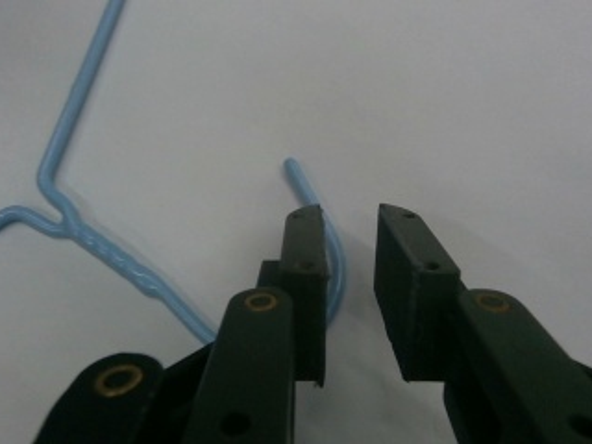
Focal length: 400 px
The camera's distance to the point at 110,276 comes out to 12.2 cm.
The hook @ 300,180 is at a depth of 12.9 cm.
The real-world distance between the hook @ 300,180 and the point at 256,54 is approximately 5.4 cm.
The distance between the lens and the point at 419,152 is 13.1 cm.
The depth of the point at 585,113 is 13.4 cm.
